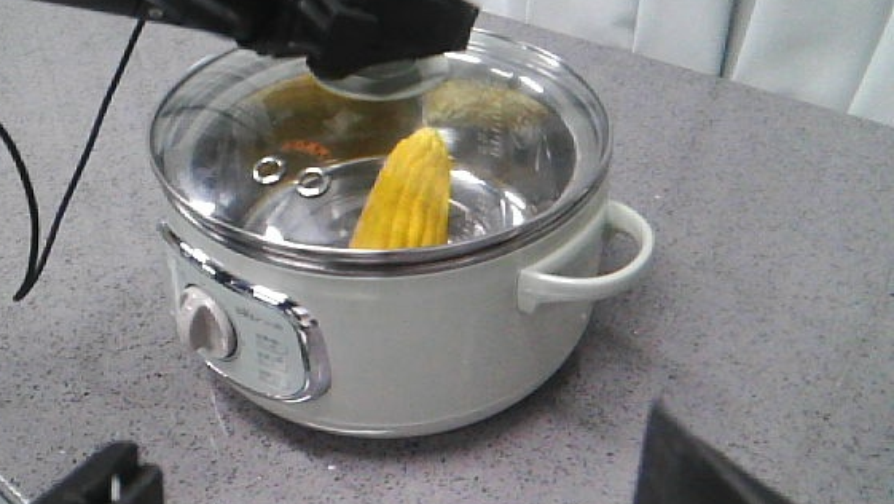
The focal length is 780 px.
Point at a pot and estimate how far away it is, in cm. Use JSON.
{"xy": [418, 342], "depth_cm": 35.7}
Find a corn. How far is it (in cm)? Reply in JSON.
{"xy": [407, 203], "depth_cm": 43.5}
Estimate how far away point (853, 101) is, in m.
0.659
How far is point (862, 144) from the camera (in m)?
0.624
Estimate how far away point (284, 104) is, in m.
0.488
